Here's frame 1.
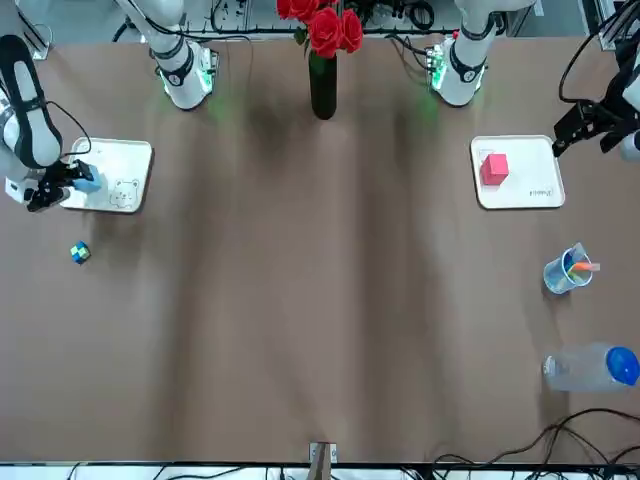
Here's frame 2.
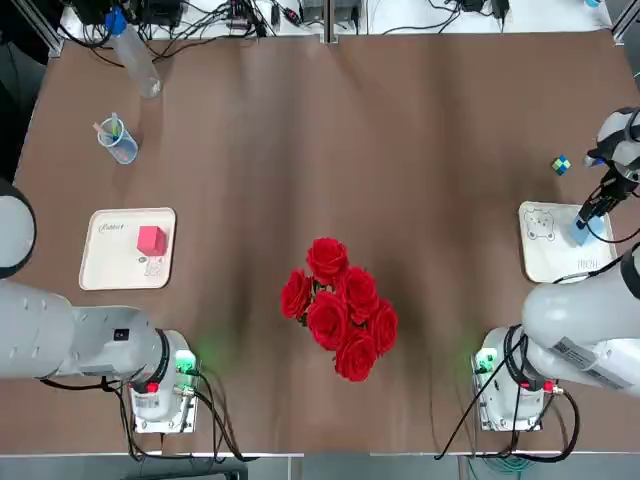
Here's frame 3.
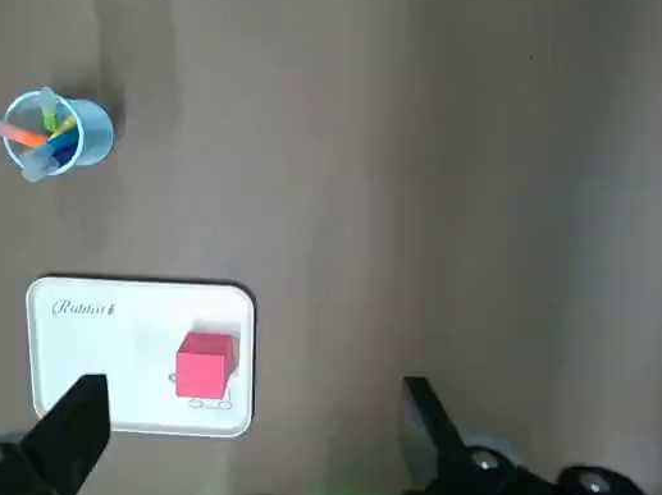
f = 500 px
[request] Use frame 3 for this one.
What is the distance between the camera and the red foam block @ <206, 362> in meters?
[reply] 0.610 m
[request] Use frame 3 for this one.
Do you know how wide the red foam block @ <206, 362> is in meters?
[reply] 0.079 m
